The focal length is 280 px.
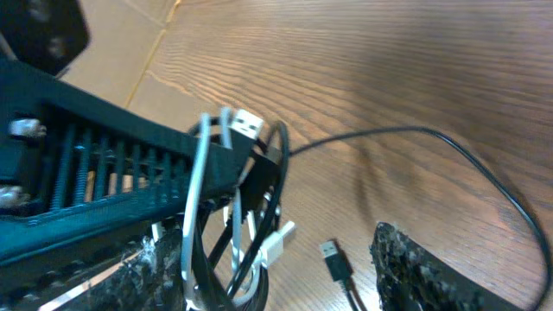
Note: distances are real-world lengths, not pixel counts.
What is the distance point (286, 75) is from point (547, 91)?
0.824 feet

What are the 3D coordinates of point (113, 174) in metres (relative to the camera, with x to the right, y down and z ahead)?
(-0.050, 0.006, 0.086)

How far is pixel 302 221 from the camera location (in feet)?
0.927

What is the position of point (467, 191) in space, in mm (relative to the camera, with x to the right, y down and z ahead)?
(141, 27, 202)

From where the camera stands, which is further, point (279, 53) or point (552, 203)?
point (279, 53)

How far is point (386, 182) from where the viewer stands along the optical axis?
0.241m

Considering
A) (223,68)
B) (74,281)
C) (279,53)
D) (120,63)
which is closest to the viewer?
(74,281)

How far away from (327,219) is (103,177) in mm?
217

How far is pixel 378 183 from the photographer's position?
24.5 centimetres

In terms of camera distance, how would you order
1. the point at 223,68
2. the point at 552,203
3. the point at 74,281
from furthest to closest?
the point at 223,68, the point at 552,203, the point at 74,281

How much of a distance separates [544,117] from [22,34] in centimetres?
29.3

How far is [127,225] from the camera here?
0.077m

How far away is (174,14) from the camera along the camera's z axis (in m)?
0.703

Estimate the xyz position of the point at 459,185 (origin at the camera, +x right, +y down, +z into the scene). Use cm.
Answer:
(13.8, 2.3, 20.7)

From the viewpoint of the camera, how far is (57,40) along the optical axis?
0.409 feet

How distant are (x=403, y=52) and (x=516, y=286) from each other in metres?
0.206

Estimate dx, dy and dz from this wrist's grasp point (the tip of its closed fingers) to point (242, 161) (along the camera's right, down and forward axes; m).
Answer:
(-0.012, -0.032, 0.017)

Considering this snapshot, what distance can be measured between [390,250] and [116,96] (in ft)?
2.564

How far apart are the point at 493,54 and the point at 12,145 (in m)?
0.292

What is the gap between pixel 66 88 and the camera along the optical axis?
0.083m

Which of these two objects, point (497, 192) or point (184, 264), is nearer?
point (184, 264)

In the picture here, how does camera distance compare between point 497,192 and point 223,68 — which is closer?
point 497,192

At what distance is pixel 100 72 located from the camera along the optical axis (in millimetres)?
670

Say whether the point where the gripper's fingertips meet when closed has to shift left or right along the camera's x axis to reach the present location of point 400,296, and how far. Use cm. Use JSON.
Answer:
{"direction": "right", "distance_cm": 3.3}

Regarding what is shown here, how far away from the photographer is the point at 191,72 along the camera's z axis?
0.541 meters

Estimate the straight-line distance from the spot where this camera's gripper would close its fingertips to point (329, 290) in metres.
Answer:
0.178

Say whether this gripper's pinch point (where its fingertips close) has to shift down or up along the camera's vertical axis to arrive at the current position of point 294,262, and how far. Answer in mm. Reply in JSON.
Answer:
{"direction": "down", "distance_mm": 71}
